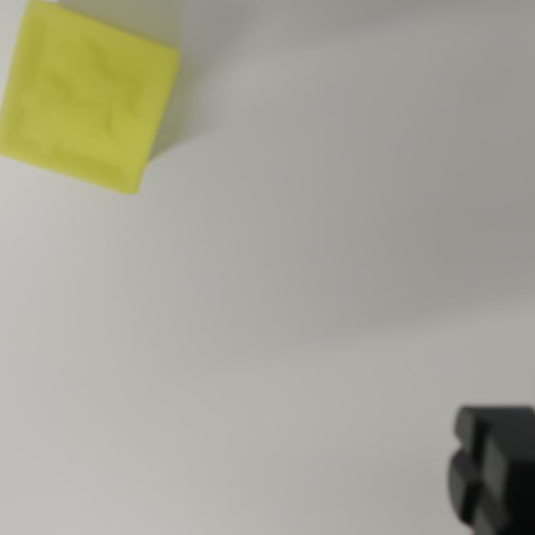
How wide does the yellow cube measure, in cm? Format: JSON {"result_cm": 5.3}
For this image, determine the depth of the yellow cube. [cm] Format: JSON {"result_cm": 23.7}
